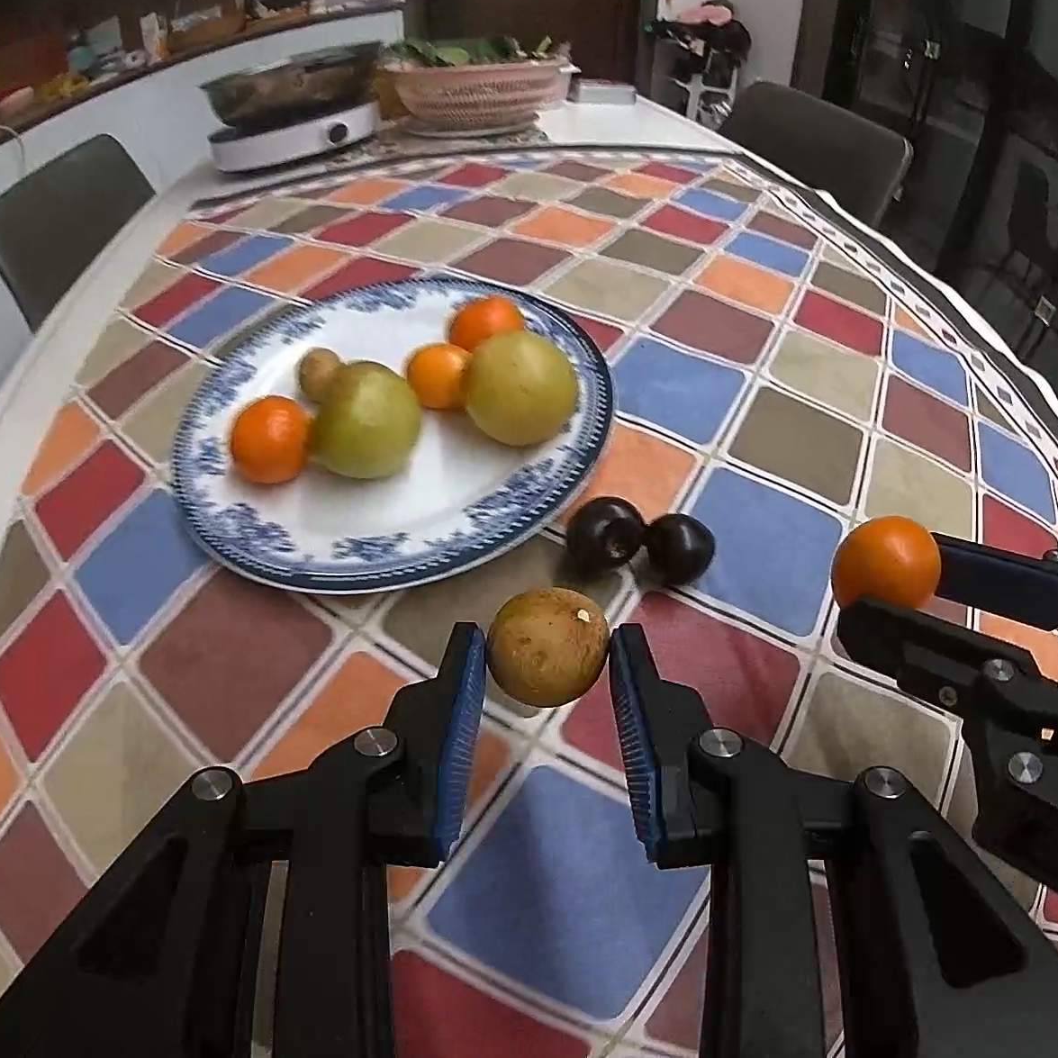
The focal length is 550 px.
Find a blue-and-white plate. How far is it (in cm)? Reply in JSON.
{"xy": [465, 499], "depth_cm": 22.3}
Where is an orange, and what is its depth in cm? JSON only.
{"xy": [890, 560], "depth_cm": 12.5}
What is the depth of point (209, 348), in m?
0.304
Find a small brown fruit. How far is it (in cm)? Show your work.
Position in the image: (550, 633)
Opposite edges: (538, 706), (555, 587)
Size in the image = sqrt((555 - 538)^2 + (706 - 587)^2) = 120 px
True size: about 2.7 cm
Depth = focal length * true size / size in the image = 550 * 2.7 / 120 = 12.4 cm
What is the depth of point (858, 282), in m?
0.392
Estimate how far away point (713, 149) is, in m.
0.636
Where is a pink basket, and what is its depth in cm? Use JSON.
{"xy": [505, 92], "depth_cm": 54.7}
